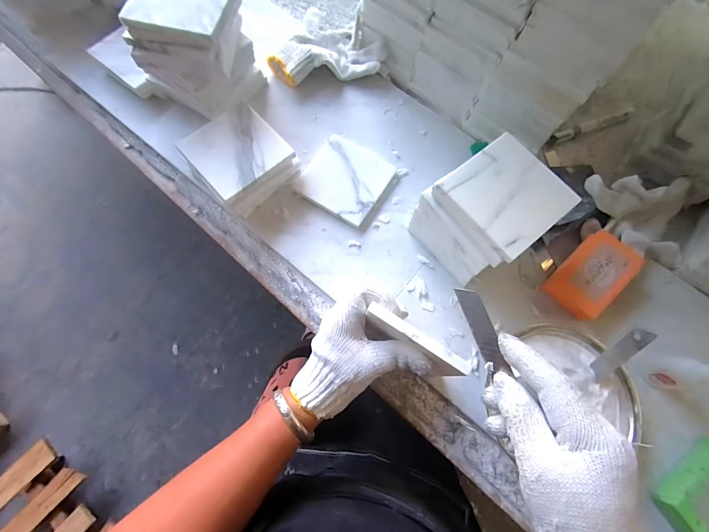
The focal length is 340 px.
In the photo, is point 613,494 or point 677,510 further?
point 677,510

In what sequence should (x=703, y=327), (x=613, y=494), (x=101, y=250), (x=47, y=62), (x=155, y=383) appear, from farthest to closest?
(x=101, y=250)
(x=155, y=383)
(x=47, y=62)
(x=703, y=327)
(x=613, y=494)

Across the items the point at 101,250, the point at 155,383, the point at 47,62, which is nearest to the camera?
the point at 47,62

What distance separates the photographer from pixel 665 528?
339 mm

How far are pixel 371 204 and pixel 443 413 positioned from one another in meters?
0.260

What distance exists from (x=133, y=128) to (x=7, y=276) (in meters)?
1.310

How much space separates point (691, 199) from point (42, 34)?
3.186 feet

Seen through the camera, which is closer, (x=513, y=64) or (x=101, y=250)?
(x=513, y=64)

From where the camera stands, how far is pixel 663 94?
21.02 inches

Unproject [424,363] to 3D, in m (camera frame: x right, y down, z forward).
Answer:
(0.063, 0.087, 0.302)

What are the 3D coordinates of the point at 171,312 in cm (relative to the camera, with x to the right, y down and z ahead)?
(-66.2, 16.8, 121.9)

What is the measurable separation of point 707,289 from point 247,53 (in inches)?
25.88

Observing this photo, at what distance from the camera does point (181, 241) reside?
1.287 meters

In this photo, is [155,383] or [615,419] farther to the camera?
[155,383]

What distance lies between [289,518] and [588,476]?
0.780ft

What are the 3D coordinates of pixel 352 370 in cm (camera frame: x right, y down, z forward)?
(-0.2, 9.6, 30.7)

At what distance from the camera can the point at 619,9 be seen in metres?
0.309

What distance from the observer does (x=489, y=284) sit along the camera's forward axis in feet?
1.334

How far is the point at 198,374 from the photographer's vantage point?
1.185 metres

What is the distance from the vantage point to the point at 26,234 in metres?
1.315

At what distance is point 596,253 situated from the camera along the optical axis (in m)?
0.388

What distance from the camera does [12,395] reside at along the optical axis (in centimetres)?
110.6

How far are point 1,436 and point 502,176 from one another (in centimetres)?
161.0
